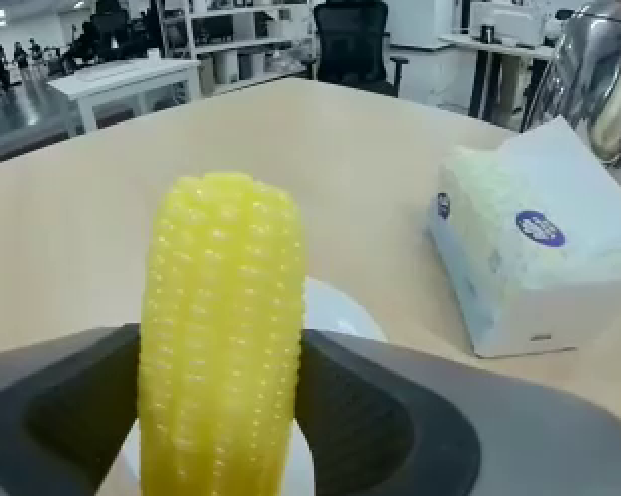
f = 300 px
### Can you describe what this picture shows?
A gripper holds a yellow corn cob over a white plate on a light wooden table, with a tissue pack nearby and an office in the background.

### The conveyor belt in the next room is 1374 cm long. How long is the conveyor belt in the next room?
The conveyor belt is 1374 cm long.

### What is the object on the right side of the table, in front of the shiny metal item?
It is a pack of tissues with one sticking out of the top.

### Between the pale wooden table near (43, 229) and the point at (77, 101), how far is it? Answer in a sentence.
The direct distance between the point at (77, 101) and the pale wooden table near (43, 229) works out to 89.7 cm.

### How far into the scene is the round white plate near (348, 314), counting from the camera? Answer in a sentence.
The range from the camera to the round white plate near (348, 314) is 19.6 cm.

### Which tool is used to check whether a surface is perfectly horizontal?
A spirit level

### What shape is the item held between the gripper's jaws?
It is a long, rounded cylinder.

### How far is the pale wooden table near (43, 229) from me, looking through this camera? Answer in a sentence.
The picture puts the pale wooden table near (43, 229) at a depth of 24.8 cm.

